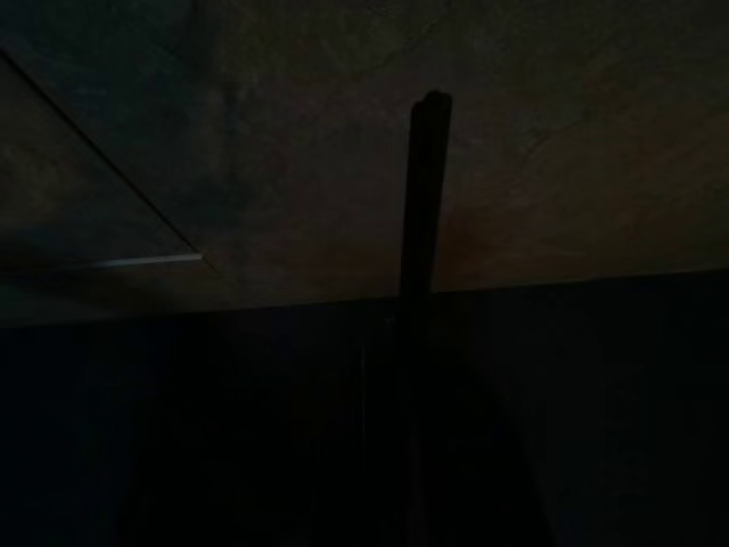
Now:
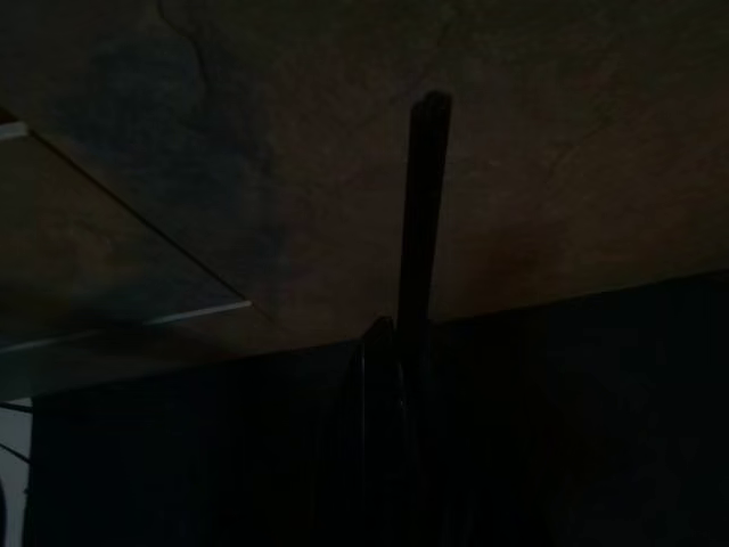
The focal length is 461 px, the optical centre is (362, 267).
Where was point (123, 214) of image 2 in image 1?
[73, 140]
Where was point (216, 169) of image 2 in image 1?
[188, 103]
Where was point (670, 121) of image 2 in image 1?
[643, 125]
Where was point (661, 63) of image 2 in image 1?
[650, 64]
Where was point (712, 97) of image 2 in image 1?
[685, 107]
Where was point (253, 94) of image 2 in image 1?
[243, 24]
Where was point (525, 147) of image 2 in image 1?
[507, 130]
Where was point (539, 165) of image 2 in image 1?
[516, 150]
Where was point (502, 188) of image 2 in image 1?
[476, 169]
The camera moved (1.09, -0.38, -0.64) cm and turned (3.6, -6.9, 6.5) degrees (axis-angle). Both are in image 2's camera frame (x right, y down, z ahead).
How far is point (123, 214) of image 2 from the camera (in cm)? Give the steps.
In image 1: (73, 140)
Lens distortion: small
Corrected for the turn = (73, 140) rotated by (-3.6, 6.9, -6.5) degrees = (138, 206)
Shift in x = 138 − 123 = 15 px
Pixels from centre = 138 − 362 = -224 px
Depth = (focal length × move right − pixels from centre × move ahead) / shift = (461 × 1.09 − (-224) × (-0.64)) / 15 = (502.49 − 143.36) / 15 = 359.13 / 15 = 23.9 cm
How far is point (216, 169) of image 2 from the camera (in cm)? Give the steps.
In image 1: (188, 103)
Lens distortion: small
Corrected for the turn = (188, 103) rotated by (-3.6, 6.9, -6.5) degrees = (237, 157)
Shift in x = 237 − 216 = 21 px
Pixels from centre = 237 − 362 = -125 px
Depth = (focal length × move right − pixels from centre × move ahead) / shift = (461 × 1.09 − (-125) × (-0.64)) / 21 = (502.49 − 80) / 21 = 422.49 / 21 = 20.1 cm
